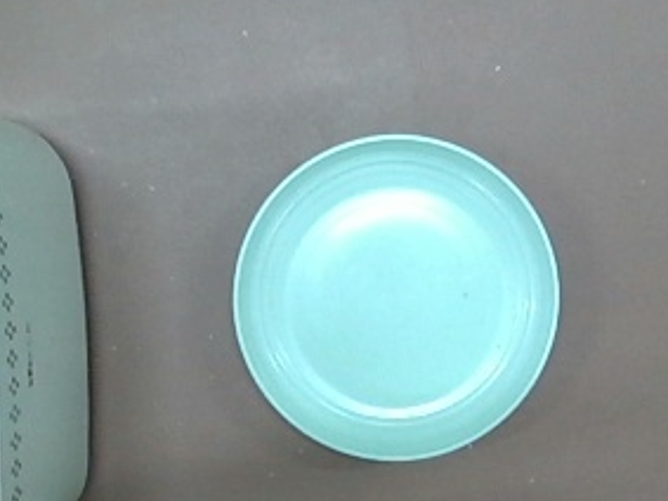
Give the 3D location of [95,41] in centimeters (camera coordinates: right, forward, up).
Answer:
(-14.3, 58.0, 12.5)

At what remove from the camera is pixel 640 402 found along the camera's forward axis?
583mm

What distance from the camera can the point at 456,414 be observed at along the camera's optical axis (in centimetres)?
56.9

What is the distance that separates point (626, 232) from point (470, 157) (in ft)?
0.387

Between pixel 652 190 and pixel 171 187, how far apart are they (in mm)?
304

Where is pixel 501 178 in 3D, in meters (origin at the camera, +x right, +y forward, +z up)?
(0.101, 0.551, 0.042)

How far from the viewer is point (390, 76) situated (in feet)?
1.903

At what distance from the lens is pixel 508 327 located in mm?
571

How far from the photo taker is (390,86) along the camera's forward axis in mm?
580

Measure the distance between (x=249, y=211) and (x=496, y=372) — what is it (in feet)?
0.607

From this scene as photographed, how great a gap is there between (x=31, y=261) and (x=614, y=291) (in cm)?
35.1

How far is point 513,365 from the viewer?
567mm

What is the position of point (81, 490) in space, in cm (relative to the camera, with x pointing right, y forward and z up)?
(-15.7, 56.4, -14.9)

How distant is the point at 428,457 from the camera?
561 mm

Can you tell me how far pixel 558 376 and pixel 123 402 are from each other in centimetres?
28.0

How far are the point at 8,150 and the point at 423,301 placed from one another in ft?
0.835

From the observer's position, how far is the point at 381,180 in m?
0.570

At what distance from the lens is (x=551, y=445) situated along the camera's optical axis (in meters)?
0.584
